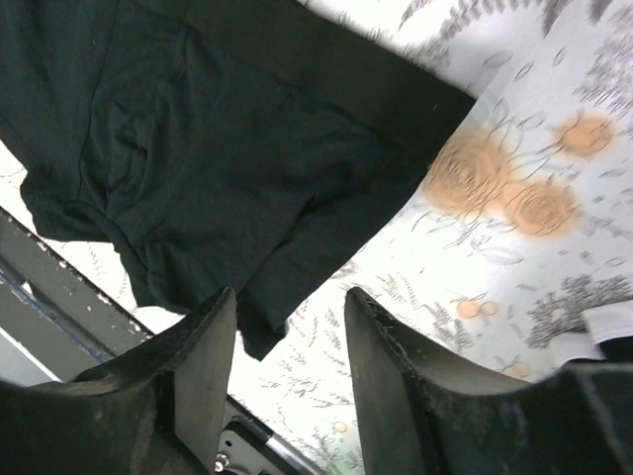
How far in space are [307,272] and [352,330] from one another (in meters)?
0.142

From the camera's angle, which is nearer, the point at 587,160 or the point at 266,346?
the point at 587,160

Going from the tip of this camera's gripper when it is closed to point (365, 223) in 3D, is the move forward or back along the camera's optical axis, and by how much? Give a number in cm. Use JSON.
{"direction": "forward", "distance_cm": 10.3}

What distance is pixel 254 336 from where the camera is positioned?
29.2cm

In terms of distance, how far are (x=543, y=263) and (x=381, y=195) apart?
0.093m

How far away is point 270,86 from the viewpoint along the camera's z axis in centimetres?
24.4

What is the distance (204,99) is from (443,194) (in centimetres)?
15.1

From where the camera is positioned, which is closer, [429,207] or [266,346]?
[429,207]

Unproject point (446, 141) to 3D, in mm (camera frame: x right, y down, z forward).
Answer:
(68, -50, 228)

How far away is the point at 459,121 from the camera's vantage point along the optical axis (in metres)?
0.224

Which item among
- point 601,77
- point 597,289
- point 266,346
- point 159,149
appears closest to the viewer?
point 601,77

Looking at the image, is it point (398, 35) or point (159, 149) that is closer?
point (398, 35)

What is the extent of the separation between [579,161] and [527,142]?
25 mm

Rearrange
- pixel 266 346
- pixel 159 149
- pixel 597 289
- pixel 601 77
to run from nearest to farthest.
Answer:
pixel 601 77, pixel 597 289, pixel 159 149, pixel 266 346

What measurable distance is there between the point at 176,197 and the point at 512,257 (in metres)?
0.207

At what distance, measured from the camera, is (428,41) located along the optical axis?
21.9 cm

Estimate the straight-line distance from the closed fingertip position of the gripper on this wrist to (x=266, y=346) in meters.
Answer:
0.160

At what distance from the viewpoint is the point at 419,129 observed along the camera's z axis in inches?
9.00

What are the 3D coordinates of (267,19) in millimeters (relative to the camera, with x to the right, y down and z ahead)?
(-27, -120, 235)

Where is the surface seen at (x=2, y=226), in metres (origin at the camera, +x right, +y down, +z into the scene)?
(-0.279, -0.010, 0.360)

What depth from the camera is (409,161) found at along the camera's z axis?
0.236 metres

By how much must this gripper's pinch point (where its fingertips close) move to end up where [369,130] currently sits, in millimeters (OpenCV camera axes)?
(38, -79, 88)

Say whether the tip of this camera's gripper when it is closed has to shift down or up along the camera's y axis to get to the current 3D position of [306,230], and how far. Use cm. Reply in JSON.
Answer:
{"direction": "up", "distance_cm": 2.4}

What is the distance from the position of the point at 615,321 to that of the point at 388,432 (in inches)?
7.71

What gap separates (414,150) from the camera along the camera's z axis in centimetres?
23.4

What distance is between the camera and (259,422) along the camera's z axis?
330mm

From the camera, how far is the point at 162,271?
0.285m
